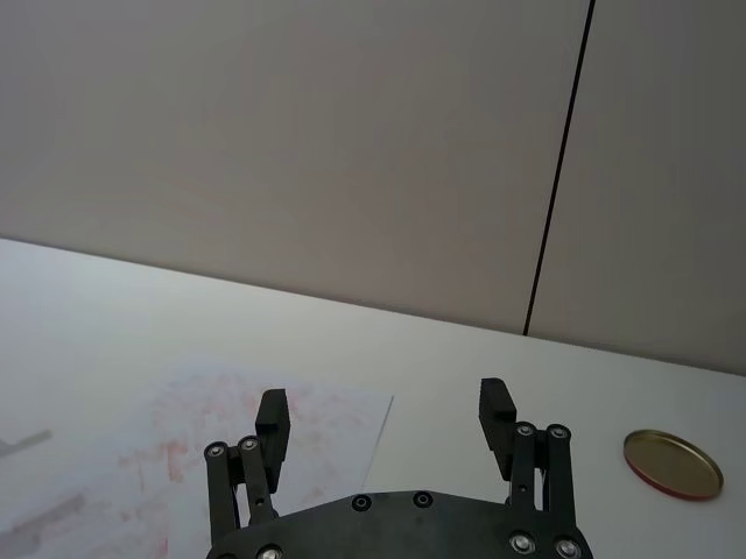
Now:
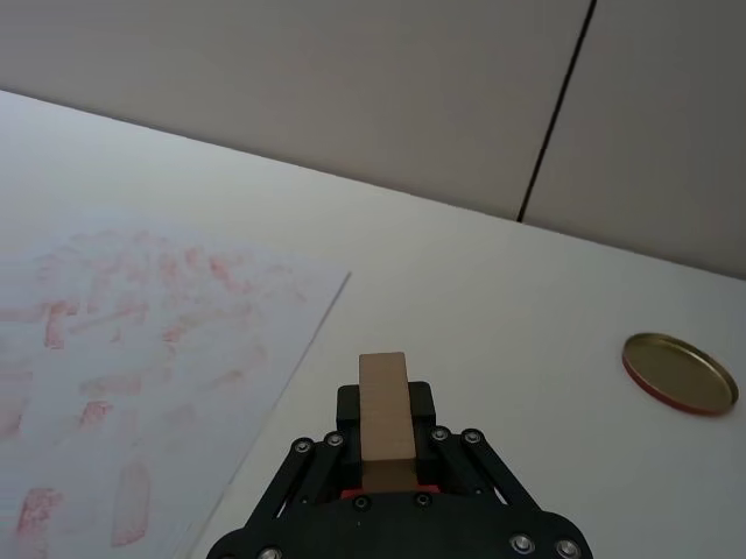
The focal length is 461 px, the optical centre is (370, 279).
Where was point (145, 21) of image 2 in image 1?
[210, 200]
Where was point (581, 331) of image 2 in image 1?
[587, 432]
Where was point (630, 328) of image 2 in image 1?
[628, 427]
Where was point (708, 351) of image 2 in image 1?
[697, 441]
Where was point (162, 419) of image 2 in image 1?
hidden
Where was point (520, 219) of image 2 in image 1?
[525, 333]
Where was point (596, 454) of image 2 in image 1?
[609, 541]
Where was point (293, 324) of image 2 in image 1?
[354, 446]
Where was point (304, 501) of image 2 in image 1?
on the gripper
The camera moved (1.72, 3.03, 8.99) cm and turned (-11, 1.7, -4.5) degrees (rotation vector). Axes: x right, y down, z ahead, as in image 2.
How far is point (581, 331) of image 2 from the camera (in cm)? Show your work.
Match in image 1: (587, 432)
Lens distortion: small
With the camera's turn undone = (587, 432) rotated by (11, -1.7, 4.5) degrees = (553, 352)
Shift in x = 553 - 581 = -28 px
Pixels from centre = 553 - 370 = 183 px
Depth = (focal length * move right - pixels from centre * move ahead) / shift = (461 * 1.72 - 183 * 8.99) / (-28) = (792.92 - 1645.17) / (-28) = -852.25 / (-28) = 30.4 cm
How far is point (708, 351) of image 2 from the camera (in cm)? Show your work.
Match in image 1: (697, 441)
Lens distortion: small
With the camera's turn undone = (697, 441) rotated by (11, -1.7, 4.5) degrees = (652, 367)
Shift in x = 652 - 708 = -56 px
Pixels from centre = 652 - 370 = 282 px
Depth = (focal length * move right - pixels from centre * move ahead) / shift = (461 * 1.72 - 282 * 8.99) / (-56) = (792.92 - 2535.18) / (-56) = -1742.26 / (-56) = 31.1 cm
